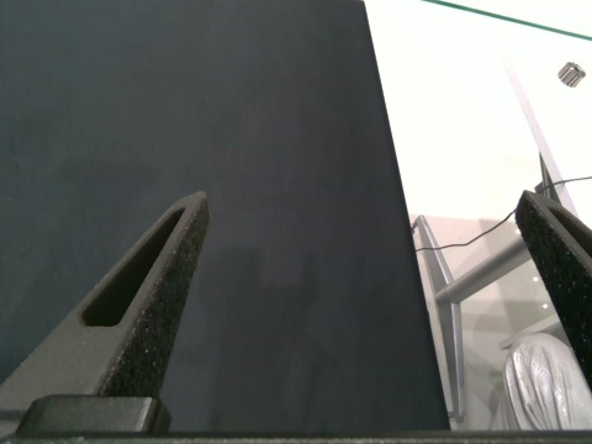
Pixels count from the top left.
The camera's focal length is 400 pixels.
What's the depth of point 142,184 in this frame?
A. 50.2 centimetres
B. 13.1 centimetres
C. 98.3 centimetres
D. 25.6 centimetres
A
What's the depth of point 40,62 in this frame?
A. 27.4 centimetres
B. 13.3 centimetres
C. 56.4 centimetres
C
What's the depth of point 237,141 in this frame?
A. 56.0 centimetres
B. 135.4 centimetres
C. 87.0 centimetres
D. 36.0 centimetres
A
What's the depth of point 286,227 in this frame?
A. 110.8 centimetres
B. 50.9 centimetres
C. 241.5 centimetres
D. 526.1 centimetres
B
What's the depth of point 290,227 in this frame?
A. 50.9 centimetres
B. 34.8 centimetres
A
